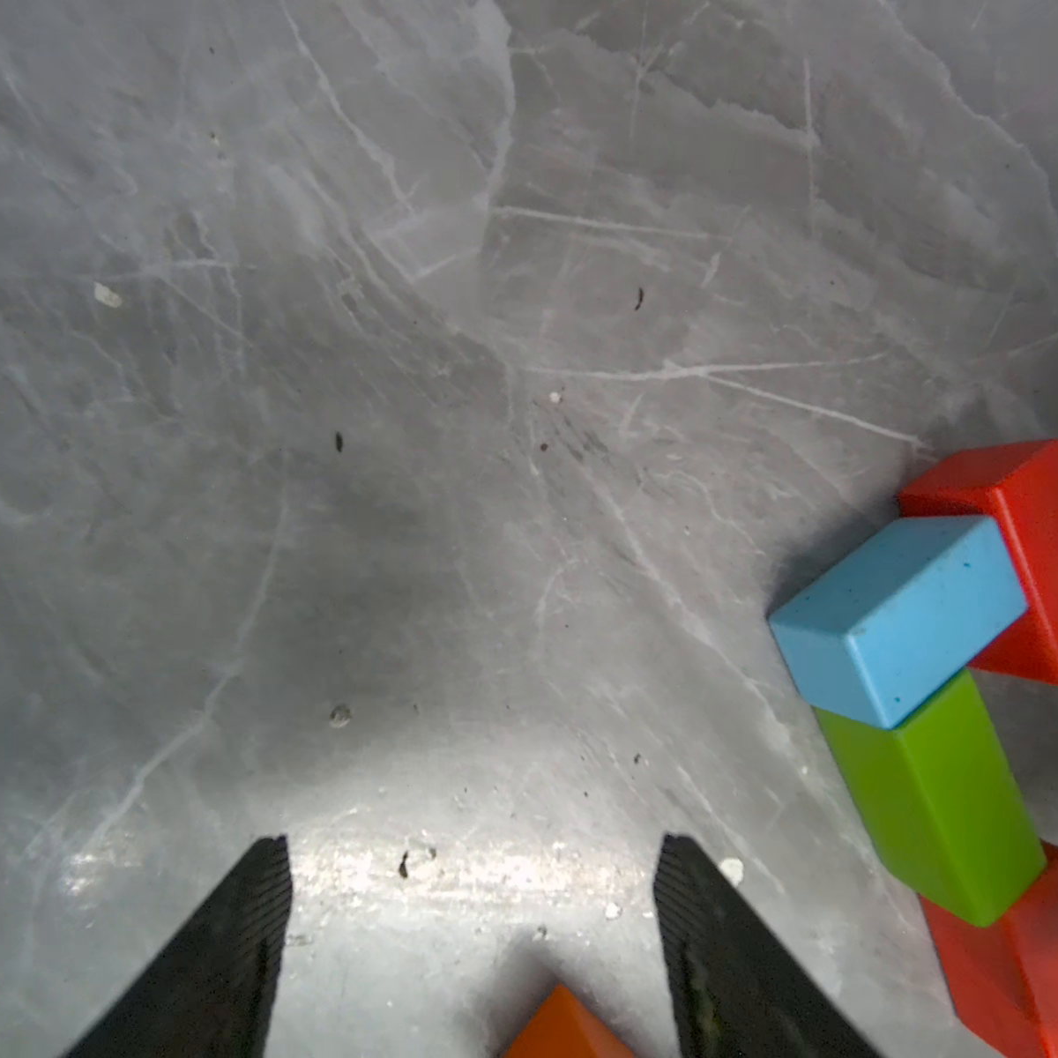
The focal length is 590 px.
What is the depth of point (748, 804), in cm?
17.3
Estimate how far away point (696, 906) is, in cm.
7.9
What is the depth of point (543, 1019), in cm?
15.3
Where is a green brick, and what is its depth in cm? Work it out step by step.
Position in the image: (932, 787)
Endpoints: (904, 721), (989, 924)
Span in pixels = sqrt((989 - 904)**2 + (924 - 721)**2) = 220 px
Physical span ~ 6.0 cm
Depth = focal length * physical span / span in pixels = 590 * 6.0 / 220 = 16.1 cm
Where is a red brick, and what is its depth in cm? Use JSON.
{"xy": [1015, 482], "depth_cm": 16.1}
